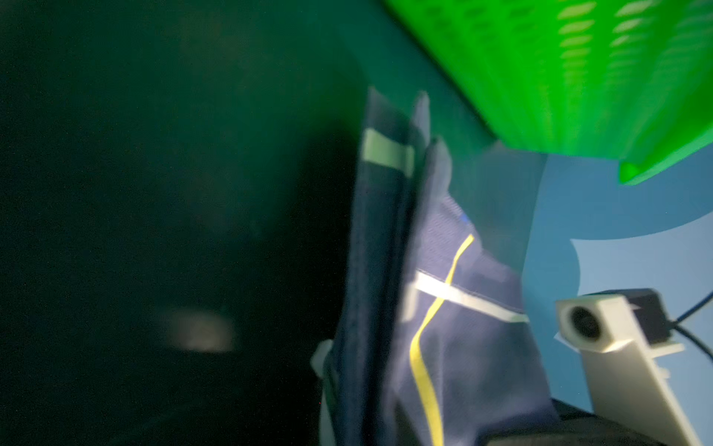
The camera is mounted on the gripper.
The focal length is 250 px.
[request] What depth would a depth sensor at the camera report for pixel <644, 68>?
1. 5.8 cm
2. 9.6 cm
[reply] 2
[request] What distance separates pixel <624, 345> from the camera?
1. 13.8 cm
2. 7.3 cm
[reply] 1
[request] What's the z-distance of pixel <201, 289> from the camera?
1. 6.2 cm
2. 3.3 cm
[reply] 1
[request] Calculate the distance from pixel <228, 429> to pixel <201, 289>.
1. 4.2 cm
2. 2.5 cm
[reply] 1
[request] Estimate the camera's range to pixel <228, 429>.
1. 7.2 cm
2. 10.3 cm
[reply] 1
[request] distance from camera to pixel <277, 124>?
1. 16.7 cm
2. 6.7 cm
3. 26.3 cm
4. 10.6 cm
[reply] 2
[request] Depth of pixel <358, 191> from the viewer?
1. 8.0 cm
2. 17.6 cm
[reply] 1
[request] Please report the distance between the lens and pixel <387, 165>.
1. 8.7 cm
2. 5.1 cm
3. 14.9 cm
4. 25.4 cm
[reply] 1
